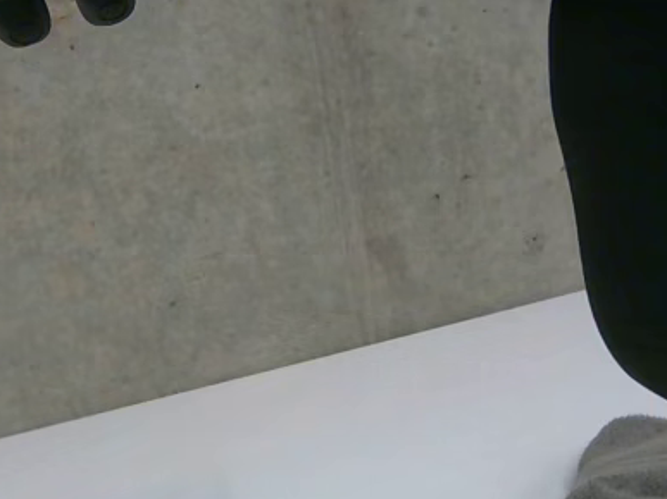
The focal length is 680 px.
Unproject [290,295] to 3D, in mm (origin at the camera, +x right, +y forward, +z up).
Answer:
(-48, 746, -50)

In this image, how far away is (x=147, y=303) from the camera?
0.711 metres

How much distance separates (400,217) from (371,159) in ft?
0.245

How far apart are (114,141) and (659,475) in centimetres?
54.3

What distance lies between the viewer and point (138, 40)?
0.649 m

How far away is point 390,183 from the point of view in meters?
0.744

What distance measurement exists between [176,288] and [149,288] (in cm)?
2.8

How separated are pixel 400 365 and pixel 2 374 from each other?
1.360ft

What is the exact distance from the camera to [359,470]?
562 mm

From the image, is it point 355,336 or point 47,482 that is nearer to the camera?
point 47,482

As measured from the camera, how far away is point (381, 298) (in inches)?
30.45

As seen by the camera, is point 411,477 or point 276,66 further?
point 276,66

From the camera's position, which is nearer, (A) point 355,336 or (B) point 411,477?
(B) point 411,477

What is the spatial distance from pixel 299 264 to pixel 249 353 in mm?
114

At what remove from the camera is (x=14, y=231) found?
0.663 metres

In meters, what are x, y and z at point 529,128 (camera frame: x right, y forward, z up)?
(0.222, 0.768, 0.138)

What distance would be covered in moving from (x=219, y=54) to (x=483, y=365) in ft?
1.359

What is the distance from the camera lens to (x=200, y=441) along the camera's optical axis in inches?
25.12

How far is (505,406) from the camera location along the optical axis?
62.6cm

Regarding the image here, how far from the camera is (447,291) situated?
2.595 ft

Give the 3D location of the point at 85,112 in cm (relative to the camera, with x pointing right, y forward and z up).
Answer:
(-24.3, 65.3, 13.5)
